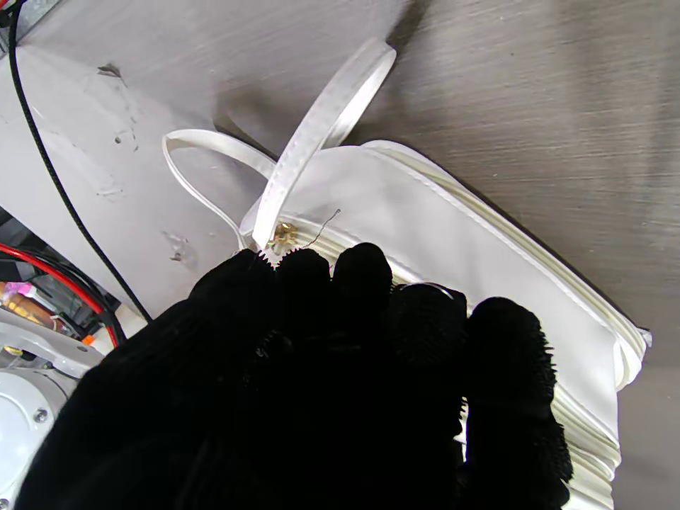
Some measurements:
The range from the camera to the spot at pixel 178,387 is 0.07 meters.
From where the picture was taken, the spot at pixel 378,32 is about 0.17 meters away.
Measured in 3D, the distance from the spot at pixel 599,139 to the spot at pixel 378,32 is 0.10 meters.
